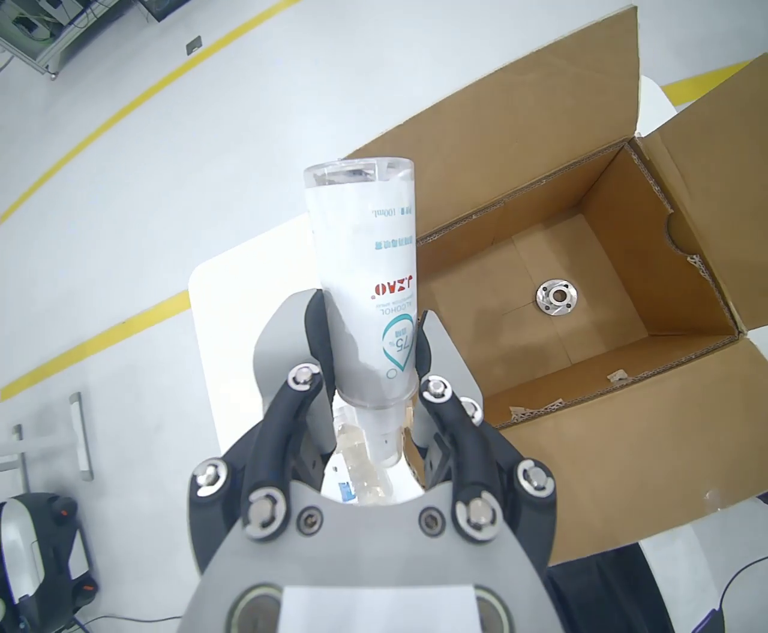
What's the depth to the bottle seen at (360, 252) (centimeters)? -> around 9.7 cm
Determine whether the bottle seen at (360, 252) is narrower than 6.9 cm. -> yes
